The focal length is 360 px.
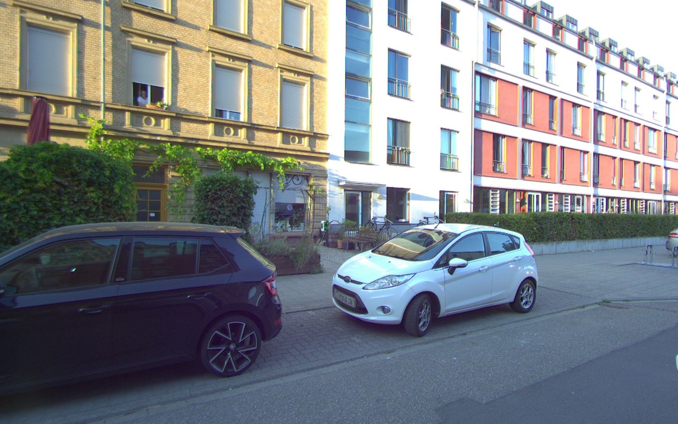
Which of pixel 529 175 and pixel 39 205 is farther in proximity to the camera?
pixel 529 175

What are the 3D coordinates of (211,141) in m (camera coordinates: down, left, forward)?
(-2.68, 5.04, 14.41)

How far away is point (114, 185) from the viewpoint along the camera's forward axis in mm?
6878

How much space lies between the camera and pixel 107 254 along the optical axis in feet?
10.9

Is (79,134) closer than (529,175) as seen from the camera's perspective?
Yes

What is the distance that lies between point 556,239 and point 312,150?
36.6 feet

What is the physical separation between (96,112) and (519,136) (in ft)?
81.0

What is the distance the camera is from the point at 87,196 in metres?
6.70

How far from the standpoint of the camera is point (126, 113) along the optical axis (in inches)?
515

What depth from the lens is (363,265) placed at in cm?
533

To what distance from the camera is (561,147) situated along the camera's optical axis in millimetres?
27921

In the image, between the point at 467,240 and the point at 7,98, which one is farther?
the point at 7,98

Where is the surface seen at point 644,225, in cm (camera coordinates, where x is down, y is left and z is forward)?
(73, -1696, 1974)

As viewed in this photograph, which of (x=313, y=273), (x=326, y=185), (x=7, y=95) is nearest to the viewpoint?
(x=313, y=273)

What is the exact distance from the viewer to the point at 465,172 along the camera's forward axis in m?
22.1

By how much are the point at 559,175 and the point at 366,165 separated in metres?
18.6

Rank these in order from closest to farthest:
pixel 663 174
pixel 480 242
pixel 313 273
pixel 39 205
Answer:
pixel 480 242 < pixel 39 205 < pixel 313 273 < pixel 663 174

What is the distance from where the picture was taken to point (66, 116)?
12.2 meters

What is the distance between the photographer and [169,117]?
13803 mm

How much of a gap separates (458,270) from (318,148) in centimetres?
1258

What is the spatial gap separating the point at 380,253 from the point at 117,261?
3.61 meters

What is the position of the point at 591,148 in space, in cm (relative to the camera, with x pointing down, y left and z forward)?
(-509, -2130, 3010)

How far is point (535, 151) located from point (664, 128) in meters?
24.5
